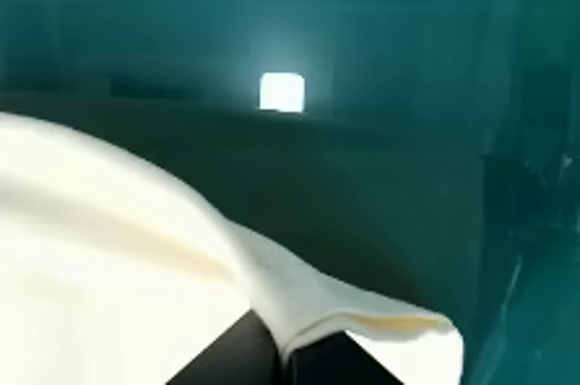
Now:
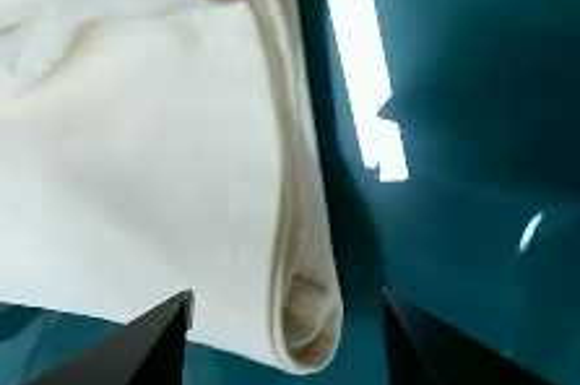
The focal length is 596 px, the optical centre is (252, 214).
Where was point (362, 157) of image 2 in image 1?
out of view
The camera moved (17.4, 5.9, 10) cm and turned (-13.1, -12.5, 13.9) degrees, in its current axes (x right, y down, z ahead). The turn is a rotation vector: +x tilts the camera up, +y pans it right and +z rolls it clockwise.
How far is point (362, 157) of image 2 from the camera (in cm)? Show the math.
Match in image 1: out of view, so can't triangulate
Estimated depth ≈ 22.4 cm
